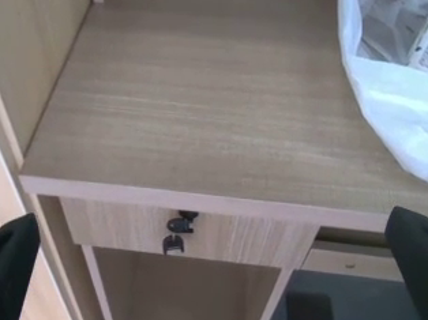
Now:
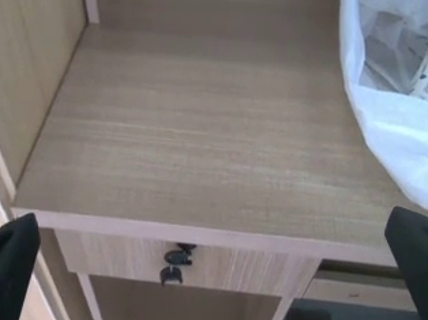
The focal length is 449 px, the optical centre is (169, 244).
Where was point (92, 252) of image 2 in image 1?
[96, 222]
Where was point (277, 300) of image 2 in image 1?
[276, 272]
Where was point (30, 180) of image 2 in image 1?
[38, 149]
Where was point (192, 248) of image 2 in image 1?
[194, 216]
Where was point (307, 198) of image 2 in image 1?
[305, 167]
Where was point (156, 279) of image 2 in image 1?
[158, 250]
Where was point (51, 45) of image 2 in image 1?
[57, 21]
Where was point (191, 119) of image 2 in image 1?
[193, 93]
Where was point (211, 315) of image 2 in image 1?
[213, 296]
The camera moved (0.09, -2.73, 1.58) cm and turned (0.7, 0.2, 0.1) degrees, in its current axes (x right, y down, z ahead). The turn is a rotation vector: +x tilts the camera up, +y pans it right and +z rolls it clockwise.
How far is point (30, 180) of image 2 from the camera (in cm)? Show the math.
In image 1: (38, 149)
Lens distortion: small
Corrected for the turn = (38, 149) rotated by (-0.7, -0.2, -0.1) degrees = (36, 155)
Parallax in y = 155 - 180 = -25 px
Pixels from centre = 155 - 244 = -89 px
Depth = (focal length * move down - pixels from centre * move ahead) / parallax = (449 * (-2.73) - (-89) * 1.58) / (-25) = (-1225.77 - (-140.62)) / (-25) = -1085.15 / (-25) = 43.4 cm
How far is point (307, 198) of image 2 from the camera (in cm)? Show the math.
In image 1: (305, 167)
Lens distortion: small
Corrected for the turn = (305, 167) rotated by (-0.7, -0.2, -0.1) degrees = (303, 172)
Parallax in y = 172 - 198 = -26 px
Pixels from centre = 172 - 244 = -72 px
Depth = (focal length * move down - pixels from centre * move ahead) / parallax = (449 * (-2.73) - (-72) * 1.58) / (-26) = (-1225.77 - (-113.76)) / (-26) = -1112.01 / (-26) = 42.8 cm
